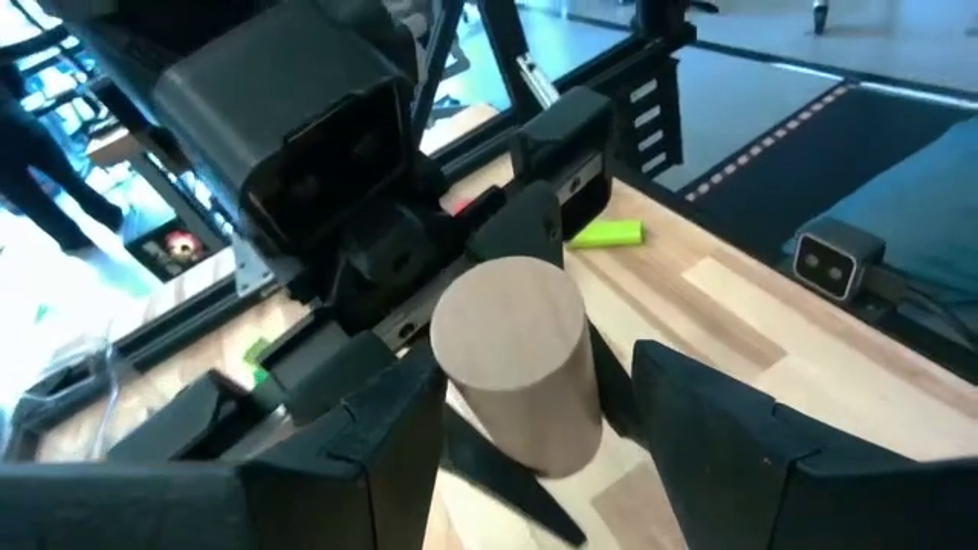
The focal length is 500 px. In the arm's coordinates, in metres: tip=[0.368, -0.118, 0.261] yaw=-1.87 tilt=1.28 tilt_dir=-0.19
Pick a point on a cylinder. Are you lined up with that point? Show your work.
Cylinder: pixel (518, 367)
Where the gripper would land, going straight down: (539, 365)
Error right in the image ≈ 0.001 m
Error up in the image ≈ -0.016 m
Image right, in the arm's axes = (cos(yaw), sin(yaw)) = (cos(-1.87), sin(-1.87)) = (-0.295, -0.956)
Image up, in the arm's axes = (-sin(yaw), cos(yaw)) = (0.956, -0.295)
Move = error right × image right + error up × image up = 0.001 × (-0.295, -0.956) + (-0.016) × (0.956, -0.295) = (-0.016, 0.004) m
New position = tip + move = (0.368, -0.118) + (-0.016, 0.004) = (0.352, -0.114) m
Distance to move = √((-0.016)² + 0.004²) = 0.016 m
Lined up (within 0.02 m)? 0.016 < 0.02, so yes
